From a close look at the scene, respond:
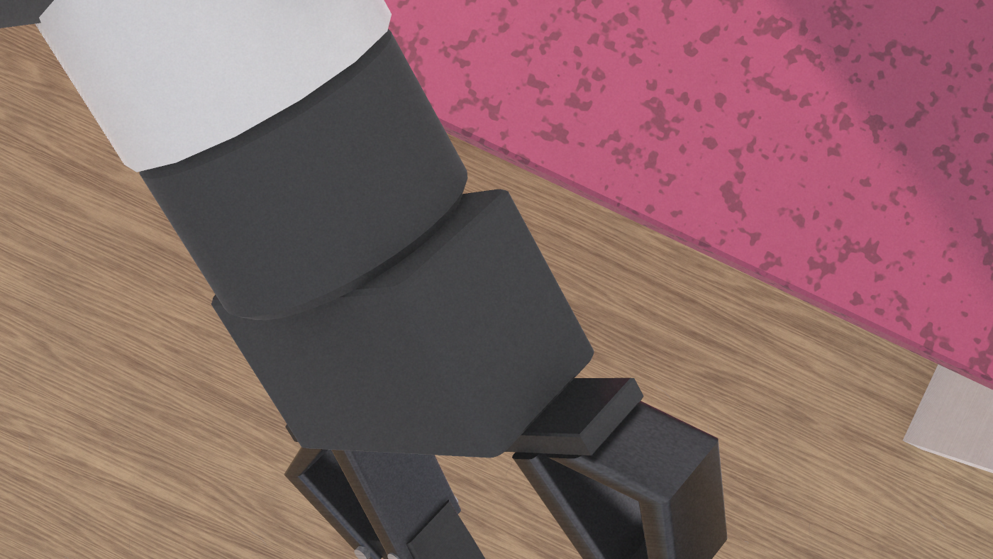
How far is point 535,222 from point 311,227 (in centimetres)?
119.4

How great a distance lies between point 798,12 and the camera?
2.247 ft

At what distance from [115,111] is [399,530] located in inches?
5.76

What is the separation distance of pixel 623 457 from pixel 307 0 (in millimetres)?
118

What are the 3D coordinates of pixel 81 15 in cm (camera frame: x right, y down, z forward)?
(-8.4, -5.3, 32.5)

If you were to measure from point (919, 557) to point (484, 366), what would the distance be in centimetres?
126.6

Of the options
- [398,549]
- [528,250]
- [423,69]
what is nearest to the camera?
[528,250]

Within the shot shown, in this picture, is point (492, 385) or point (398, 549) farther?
point (398, 549)

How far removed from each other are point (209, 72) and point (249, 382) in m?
1.224

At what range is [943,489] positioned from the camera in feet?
5.012

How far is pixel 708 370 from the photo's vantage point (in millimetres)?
1530

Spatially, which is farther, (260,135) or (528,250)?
(528,250)

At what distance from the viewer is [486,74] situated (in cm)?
68.5

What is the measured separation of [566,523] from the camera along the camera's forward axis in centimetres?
36.7

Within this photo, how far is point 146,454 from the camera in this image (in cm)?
152.8

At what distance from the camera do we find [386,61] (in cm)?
35.0

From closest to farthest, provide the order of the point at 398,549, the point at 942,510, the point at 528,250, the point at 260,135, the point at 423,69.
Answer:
the point at 260,135
the point at 528,250
the point at 398,549
the point at 423,69
the point at 942,510

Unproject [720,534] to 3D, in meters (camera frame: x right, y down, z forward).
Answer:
(0.051, 0.058, 0.368)

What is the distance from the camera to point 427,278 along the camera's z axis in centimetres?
34.2

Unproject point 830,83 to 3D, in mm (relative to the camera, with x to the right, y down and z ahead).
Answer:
(142, -83, 684)

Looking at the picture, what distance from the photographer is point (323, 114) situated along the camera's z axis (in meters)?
0.336

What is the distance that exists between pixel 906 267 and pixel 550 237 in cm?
85.8
